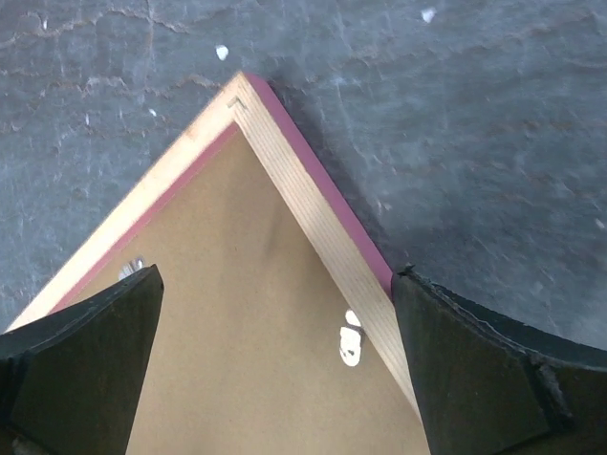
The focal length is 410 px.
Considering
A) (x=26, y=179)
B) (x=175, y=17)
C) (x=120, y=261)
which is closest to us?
(x=175, y=17)

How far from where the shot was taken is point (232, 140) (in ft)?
0.63

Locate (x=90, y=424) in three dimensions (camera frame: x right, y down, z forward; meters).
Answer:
(-0.049, 0.045, 0.091)

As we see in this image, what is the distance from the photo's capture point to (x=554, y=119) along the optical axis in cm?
14.1

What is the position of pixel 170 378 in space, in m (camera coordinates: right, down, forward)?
(-0.074, 0.084, 0.225)

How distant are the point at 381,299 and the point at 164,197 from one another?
12.0cm

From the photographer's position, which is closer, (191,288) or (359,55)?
(359,55)

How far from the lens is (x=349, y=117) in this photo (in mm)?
174

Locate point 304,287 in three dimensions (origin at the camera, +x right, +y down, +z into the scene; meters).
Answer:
(0.000, 0.027, 0.184)

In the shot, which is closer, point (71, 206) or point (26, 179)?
point (71, 206)

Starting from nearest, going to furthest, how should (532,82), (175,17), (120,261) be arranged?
(532,82) → (175,17) → (120,261)

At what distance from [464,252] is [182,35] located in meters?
0.17

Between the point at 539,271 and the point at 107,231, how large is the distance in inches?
8.13

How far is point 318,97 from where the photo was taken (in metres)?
0.18

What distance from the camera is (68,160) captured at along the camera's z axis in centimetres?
26.5

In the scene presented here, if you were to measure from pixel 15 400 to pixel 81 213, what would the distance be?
223mm

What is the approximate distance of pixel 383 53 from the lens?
0.17 metres

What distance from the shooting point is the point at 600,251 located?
13.8 cm

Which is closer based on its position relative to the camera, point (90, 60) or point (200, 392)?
point (200, 392)

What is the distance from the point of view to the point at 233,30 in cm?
19.7

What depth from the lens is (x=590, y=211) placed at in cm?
13.9

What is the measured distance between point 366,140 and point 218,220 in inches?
3.16

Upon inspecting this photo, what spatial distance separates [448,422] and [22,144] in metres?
0.32
